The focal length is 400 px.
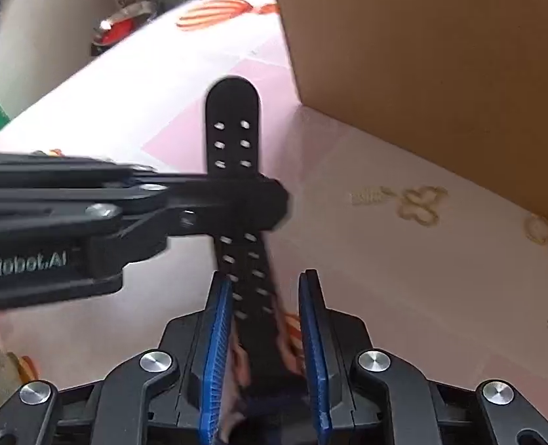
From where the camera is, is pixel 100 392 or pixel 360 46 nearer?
pixel 100 392

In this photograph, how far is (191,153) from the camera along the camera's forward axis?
0.742ft

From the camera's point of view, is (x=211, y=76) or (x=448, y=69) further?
(x=211, y=76)

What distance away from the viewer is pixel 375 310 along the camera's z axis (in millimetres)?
152

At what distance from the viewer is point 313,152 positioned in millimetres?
205

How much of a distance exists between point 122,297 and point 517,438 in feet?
0.564

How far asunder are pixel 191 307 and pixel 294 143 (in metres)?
0.100

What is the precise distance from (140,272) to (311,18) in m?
0.143

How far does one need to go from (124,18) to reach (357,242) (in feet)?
3.480

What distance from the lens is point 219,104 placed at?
152mm

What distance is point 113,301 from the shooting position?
0.184 meters

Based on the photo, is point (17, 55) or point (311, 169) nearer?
point (311, 169)

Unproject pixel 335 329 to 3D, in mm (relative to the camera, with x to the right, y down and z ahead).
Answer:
(16, 28, 102)

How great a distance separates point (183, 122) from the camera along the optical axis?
244mm

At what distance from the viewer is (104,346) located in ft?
0.558

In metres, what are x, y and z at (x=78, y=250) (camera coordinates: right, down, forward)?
(-0.054, 0.009, 0.102)

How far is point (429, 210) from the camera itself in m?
0.170

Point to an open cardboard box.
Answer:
(489,52)

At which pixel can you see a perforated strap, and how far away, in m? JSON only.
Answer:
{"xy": [233, 124], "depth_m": 0.154}
